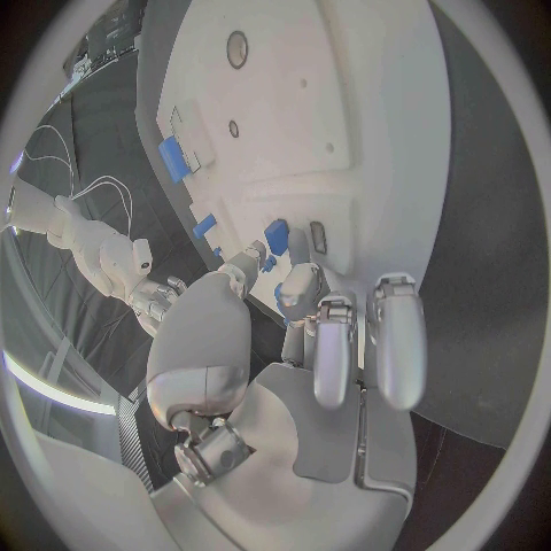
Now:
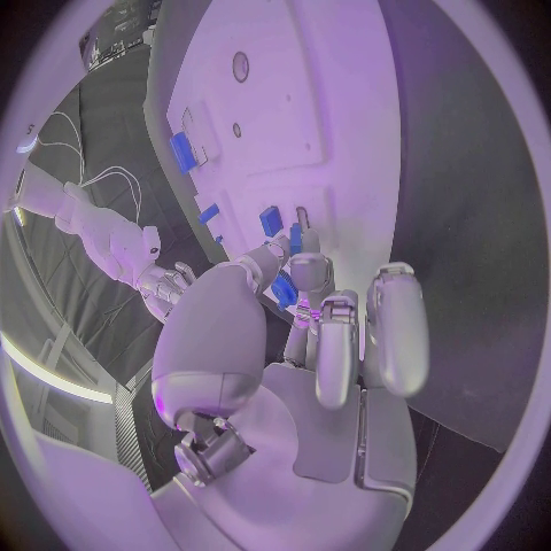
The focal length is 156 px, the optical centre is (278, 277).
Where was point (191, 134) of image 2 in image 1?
[181, 138]
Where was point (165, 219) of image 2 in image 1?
[163, 229]
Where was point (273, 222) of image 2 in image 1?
[281, 238]
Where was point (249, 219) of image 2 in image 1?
[251, 233]
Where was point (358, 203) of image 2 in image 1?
[391, 220]
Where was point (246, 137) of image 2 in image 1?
[245, 137]
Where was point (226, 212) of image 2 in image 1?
[224, 224]
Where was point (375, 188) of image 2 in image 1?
[415, 204]
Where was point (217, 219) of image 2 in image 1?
[215, 231]
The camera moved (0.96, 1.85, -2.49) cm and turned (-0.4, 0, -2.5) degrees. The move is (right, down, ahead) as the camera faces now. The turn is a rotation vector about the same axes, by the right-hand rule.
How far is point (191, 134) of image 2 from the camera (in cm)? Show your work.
Same point in image 1: (181, 138)
Lens distortion: too large to triangulate
Estimated depth ≈ 16.9 cm
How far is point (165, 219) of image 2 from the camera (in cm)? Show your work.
Same point in image 1: (163, 229)
Lens distortion: too large to triangulate
Estimated depth ≈ 87.1 cm
